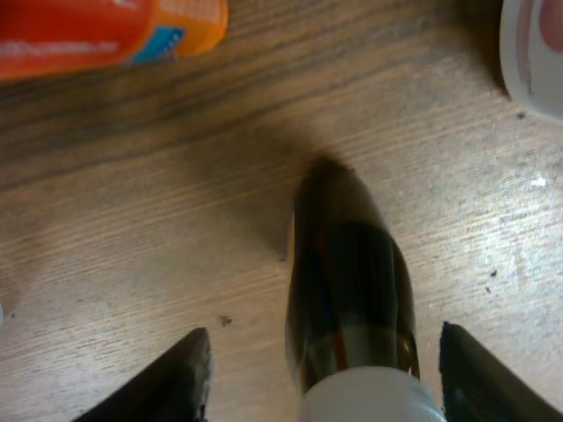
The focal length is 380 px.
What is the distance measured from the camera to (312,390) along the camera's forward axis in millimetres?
71

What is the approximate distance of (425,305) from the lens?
0.574ft

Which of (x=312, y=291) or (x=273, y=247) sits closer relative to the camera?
(x=312, y=291)

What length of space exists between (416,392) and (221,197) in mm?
107

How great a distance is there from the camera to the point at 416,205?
154 mm

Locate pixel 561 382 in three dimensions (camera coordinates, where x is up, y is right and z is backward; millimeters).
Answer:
(-94, 152, -194)

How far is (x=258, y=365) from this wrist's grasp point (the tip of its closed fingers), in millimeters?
108

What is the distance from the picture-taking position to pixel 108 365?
0.195m

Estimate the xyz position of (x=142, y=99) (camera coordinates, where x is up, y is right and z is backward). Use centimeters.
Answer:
(4.0, -5.0, -14.1)

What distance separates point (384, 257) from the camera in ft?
0.299

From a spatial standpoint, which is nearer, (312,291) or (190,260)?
(312,291)

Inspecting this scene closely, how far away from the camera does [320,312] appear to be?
0.083 m

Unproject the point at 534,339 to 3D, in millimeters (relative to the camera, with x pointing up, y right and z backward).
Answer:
(-65, 128, -182)

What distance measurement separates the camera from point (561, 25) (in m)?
0.092

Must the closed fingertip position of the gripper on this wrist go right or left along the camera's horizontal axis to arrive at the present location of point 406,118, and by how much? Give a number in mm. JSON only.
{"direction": "right", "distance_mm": 40}

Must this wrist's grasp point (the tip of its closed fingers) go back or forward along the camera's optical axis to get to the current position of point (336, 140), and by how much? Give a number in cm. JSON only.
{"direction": "forward", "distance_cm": 4.9}

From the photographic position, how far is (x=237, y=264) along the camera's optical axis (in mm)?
168

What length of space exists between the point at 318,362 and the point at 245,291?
0.332ft

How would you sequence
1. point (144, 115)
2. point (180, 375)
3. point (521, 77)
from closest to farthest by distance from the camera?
1. point (180, 375)
2. point (521, 77)
3. point (144, 115)

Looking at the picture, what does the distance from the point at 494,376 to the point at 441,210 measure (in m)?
0.100

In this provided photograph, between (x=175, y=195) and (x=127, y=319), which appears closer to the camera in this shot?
(x=175, y=195)

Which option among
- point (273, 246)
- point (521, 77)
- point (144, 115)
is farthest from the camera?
point (273, 246)

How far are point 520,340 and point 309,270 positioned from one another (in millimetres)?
153

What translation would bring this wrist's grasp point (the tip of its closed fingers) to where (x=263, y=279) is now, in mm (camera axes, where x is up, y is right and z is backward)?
(4, -15, -76)

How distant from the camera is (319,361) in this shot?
7.5 centimetres

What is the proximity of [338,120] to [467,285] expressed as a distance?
9.9 cm

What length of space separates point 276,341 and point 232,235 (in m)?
0.061
